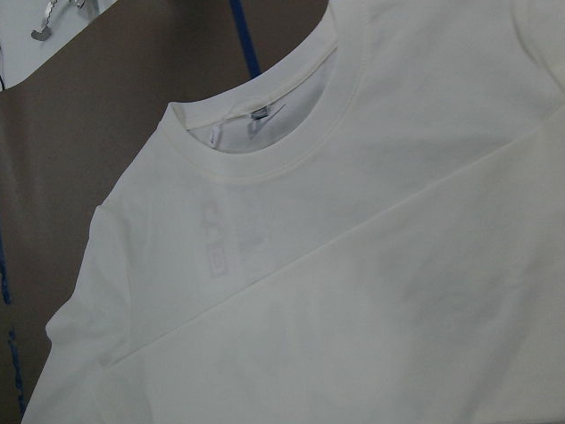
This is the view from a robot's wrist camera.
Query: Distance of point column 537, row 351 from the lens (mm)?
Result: 231 mm
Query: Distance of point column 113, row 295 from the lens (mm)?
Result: 406 mm
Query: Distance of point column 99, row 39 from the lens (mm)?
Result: 443 mm
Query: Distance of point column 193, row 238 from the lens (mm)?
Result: 363 mm
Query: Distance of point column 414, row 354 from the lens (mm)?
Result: 267 mm
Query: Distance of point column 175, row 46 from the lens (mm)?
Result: 390 mm
